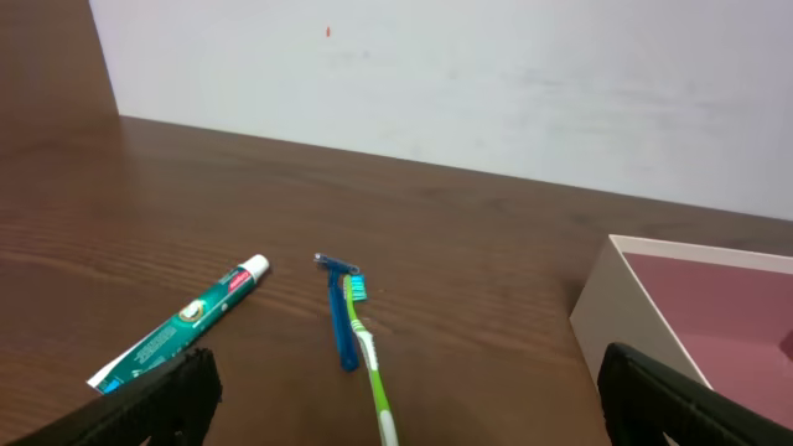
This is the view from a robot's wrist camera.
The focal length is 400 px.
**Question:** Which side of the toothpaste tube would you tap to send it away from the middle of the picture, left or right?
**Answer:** right

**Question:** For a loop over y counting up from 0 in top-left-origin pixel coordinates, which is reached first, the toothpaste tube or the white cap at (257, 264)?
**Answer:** the white cap

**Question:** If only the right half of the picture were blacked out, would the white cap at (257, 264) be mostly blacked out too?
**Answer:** no

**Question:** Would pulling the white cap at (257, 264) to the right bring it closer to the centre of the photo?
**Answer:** yes

